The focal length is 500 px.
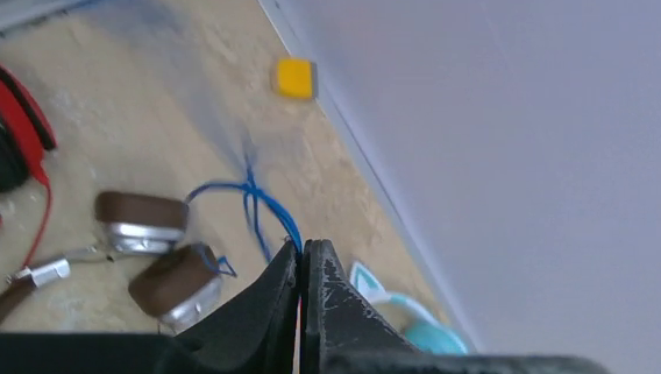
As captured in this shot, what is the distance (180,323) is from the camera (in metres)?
0.416

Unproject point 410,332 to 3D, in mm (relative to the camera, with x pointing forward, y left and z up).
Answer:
(611, -97, -176)

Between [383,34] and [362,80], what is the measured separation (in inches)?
2.77

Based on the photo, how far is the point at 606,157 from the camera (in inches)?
17.51

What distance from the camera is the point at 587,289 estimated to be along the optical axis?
54.0cm

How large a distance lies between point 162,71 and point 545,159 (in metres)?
0.387

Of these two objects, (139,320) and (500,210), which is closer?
(139,320)

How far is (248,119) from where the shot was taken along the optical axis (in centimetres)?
54.4

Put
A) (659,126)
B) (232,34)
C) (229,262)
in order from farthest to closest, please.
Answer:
(232,34) → (229,262) → (659,126)

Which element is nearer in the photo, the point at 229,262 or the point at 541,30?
the point at 541,30

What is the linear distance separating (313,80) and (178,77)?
6.07 inches

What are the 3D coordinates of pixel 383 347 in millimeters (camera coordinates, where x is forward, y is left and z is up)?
(34, -4, -11)

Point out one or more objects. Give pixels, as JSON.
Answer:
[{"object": "blue cord", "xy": [277, 209]}]

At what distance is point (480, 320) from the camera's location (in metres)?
0.685

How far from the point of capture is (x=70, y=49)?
0.445m

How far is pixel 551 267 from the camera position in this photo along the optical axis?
0.554m

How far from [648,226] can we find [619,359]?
19.5cm

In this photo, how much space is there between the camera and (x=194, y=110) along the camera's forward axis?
50.8cm
